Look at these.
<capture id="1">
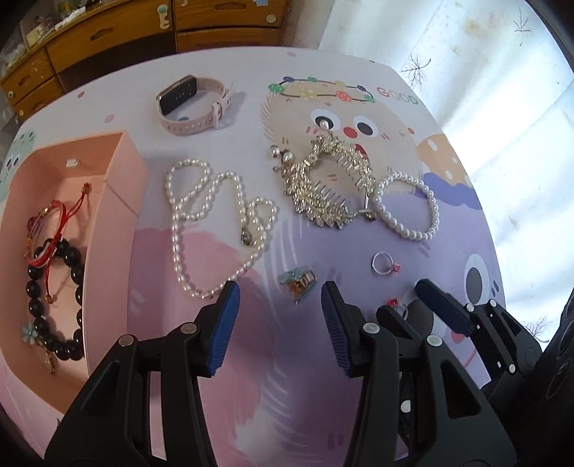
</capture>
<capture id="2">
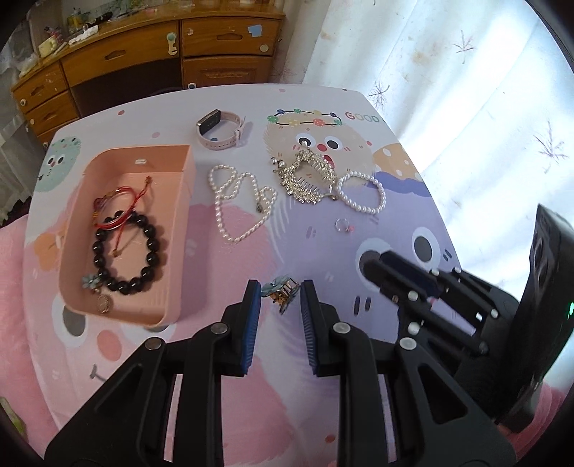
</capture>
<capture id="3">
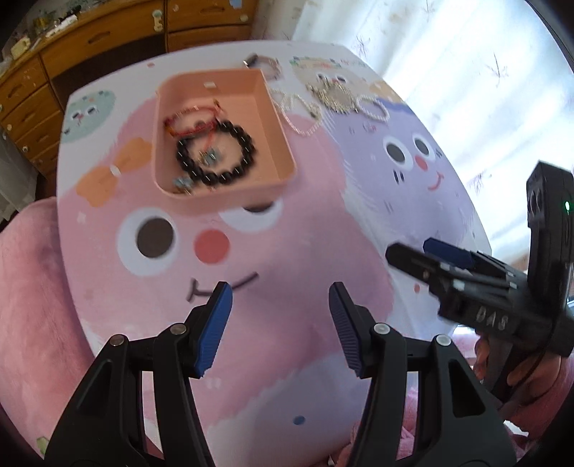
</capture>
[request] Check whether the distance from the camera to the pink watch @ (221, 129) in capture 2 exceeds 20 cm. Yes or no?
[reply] Yes
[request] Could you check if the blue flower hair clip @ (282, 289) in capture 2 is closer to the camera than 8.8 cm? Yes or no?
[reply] No
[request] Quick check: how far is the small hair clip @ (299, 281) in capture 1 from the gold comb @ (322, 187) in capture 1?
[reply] Roughly 7.5 cm in a straight line.
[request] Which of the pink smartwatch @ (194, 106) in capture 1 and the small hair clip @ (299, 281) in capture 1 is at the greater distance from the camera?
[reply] Looks like the pink smartwatch.
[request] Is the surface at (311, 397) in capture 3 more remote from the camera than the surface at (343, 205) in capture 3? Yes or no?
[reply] No
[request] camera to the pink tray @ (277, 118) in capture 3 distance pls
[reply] That's 21.6 cm.
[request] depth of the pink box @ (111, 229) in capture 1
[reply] 9.6 cm or so.
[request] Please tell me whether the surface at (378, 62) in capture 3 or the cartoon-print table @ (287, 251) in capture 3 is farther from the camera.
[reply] The surface at (378, 62) in capture 3, it's more distant.
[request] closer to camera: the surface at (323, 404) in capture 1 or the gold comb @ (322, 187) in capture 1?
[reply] The surface at (323, 404) in capture 1, by the look of it.
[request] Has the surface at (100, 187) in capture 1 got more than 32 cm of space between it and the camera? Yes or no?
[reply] No
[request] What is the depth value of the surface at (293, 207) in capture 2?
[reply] Approximately 25.7 cm.
